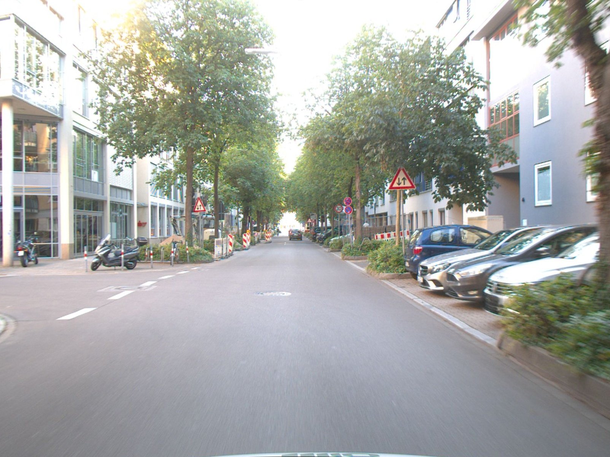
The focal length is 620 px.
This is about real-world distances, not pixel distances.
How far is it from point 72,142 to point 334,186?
25366 millimetres

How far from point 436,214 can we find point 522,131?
14889mm

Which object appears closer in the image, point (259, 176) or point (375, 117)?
point (375, 117)

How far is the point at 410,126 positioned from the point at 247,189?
37.7 meters

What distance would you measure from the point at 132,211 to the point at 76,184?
1107 centimetres

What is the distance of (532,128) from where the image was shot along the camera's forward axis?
23578 millimetres

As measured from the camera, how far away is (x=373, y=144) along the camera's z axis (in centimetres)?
1951

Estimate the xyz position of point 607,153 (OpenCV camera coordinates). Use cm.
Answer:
(322, -76, 658)

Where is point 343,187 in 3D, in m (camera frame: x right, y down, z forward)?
(2.73, -2.72, 43.49)

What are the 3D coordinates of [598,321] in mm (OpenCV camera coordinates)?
(2800, 844, 5904)

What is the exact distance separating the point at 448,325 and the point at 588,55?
182 inches

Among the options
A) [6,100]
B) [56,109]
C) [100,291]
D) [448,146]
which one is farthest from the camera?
[56,109]

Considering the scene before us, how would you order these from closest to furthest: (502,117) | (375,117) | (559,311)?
(559,311)
(375,117)
(502,117)

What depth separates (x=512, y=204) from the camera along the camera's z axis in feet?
94.1

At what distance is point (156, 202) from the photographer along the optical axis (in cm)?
4955

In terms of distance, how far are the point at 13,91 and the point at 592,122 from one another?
23.6 metres

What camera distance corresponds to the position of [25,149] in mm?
28929

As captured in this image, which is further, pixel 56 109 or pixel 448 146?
pixel 56 109

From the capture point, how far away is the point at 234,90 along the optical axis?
26.1 m

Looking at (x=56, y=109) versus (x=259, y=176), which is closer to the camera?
(x=56, y=109)

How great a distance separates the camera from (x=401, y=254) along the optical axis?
62.2ft

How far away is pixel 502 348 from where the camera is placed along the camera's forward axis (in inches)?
315

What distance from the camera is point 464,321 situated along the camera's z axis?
10224mm
